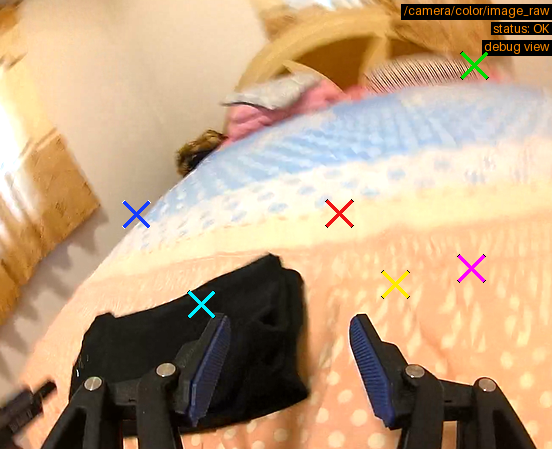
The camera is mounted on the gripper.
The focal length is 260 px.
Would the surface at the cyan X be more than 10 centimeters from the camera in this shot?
yes
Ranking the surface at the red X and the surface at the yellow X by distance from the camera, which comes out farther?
the surface at the red X
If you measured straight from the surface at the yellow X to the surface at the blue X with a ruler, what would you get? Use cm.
181.1 centimeters
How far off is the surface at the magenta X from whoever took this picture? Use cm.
15.1 centimeters
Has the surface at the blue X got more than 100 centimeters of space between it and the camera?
yes
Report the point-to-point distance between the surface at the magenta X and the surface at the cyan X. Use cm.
22.8 centimeters
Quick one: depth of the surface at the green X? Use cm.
87.6 centimeters
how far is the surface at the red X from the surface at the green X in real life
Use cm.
140.6 centimeters
